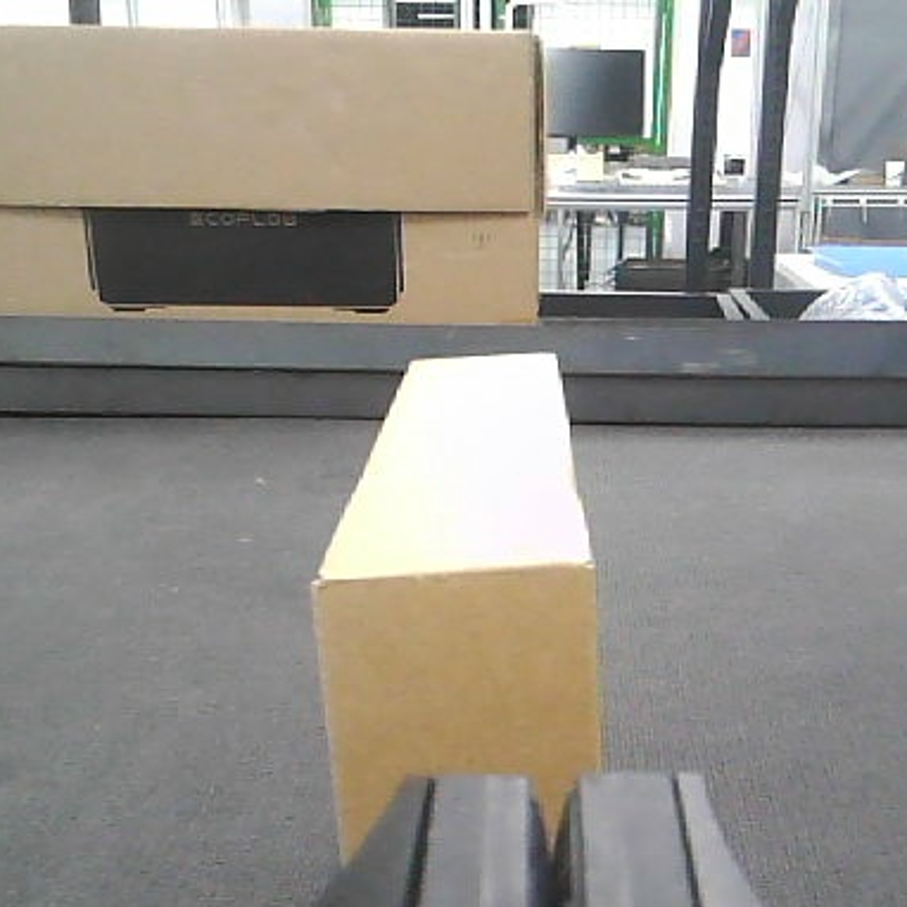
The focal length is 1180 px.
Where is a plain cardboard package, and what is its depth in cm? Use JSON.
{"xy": [464, 585], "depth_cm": 21.4}
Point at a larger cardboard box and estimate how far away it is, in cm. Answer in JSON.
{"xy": [229, 167], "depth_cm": 89.7}
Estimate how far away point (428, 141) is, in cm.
89.4
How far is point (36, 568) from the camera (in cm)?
63.3
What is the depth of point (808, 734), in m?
0.467
